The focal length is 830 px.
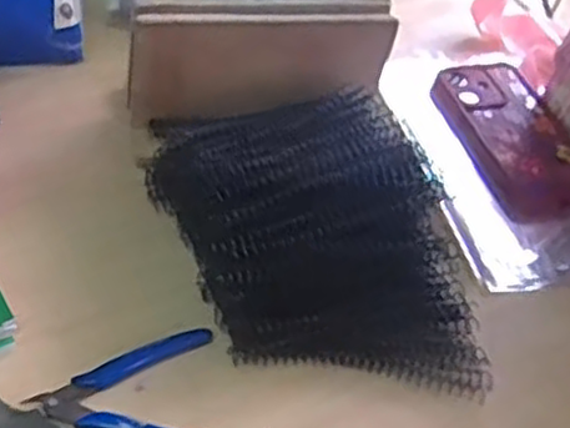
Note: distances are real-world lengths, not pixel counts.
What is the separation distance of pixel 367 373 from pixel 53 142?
1.035 feet

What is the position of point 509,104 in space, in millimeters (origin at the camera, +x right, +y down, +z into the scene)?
(202, -101, 806)

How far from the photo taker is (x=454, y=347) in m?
0.590

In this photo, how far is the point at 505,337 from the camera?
608mm

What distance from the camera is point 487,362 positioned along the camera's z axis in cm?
58.9

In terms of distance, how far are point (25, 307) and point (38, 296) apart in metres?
0.013

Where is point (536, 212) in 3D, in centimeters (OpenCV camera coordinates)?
(20.0, -0.1, 71.2)

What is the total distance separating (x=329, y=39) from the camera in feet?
2.201

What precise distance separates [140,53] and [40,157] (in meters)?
0.119

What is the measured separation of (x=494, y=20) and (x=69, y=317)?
0.554 meters

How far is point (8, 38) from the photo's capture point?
2.208 ft

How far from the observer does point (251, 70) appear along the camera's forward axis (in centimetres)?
67.1

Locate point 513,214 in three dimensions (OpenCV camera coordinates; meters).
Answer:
(0.183, 0.000, 0.719)

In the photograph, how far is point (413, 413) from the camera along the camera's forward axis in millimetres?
558

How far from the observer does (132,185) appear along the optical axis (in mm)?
657

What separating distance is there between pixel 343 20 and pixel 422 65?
20.3cm

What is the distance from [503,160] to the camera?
748 millimetres
